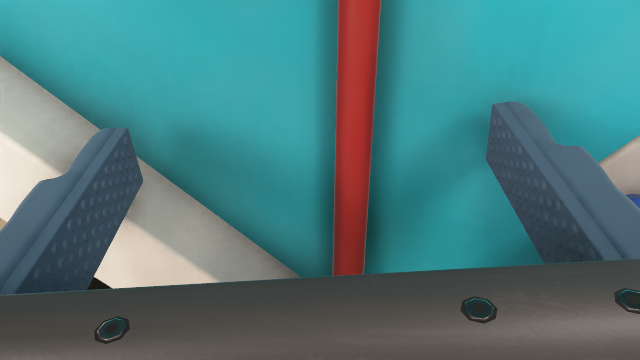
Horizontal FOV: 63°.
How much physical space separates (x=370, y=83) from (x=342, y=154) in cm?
2.5

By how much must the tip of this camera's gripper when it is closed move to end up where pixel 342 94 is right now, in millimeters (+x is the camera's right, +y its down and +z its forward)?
(10, -14, -6)

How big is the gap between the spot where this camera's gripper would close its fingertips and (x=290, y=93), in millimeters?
19

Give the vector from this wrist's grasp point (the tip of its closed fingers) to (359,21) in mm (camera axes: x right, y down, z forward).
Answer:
(14, -32, -20)

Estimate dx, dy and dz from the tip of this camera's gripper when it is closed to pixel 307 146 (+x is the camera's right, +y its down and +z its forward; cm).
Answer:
(-0.1, 0.0, 1.5)

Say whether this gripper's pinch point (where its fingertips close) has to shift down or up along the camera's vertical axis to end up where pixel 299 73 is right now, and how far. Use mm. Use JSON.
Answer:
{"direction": "up", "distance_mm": 22}

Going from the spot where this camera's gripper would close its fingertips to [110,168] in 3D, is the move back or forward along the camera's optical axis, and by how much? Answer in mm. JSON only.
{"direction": "back", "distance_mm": 20}

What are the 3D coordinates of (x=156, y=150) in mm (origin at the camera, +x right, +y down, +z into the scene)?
(-58, -10, 184)

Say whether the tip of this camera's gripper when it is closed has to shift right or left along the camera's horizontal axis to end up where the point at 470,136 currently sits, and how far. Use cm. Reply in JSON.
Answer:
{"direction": "right", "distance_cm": 5.3}

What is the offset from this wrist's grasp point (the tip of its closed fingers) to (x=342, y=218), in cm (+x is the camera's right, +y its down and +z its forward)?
(1.1, 2.5, 1.7)

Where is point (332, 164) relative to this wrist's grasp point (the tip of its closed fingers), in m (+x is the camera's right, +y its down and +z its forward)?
(0.007, 0.006, 0.019)

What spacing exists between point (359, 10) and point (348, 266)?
92 mm

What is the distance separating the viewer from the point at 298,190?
189 mm

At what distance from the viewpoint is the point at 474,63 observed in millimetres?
160

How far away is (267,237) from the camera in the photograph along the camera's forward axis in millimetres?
201

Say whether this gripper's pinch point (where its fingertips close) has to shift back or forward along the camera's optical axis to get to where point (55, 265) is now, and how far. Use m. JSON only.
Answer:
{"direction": "back", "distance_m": 0.051}

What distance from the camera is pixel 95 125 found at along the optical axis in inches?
7.08

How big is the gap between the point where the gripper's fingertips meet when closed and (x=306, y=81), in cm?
2.0

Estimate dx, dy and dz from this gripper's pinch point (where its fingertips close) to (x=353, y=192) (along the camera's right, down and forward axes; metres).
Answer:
(0.014, 0.016, 0.010)
